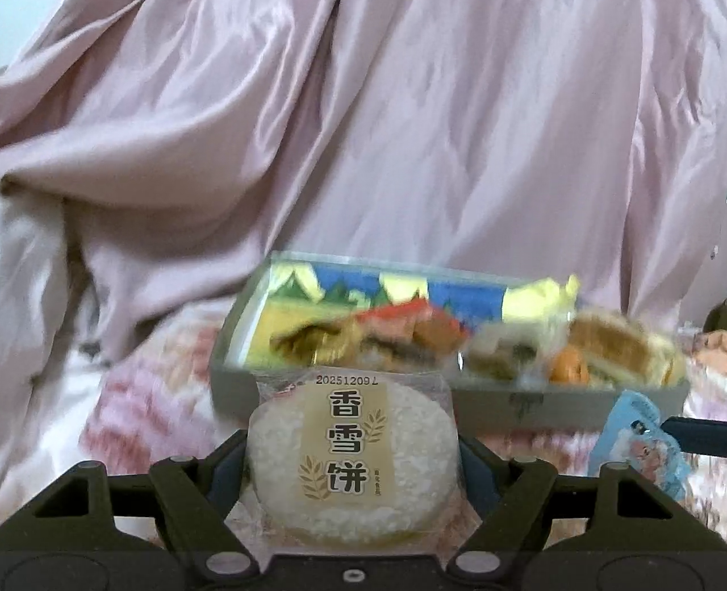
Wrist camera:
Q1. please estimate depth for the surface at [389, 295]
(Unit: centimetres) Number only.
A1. 45.3

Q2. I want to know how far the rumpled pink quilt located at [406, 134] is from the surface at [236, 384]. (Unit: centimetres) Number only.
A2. 42.0

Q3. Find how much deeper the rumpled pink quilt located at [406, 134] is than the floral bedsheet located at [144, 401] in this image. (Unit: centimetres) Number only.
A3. 27.9

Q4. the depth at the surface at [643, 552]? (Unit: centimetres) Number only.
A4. 4.9

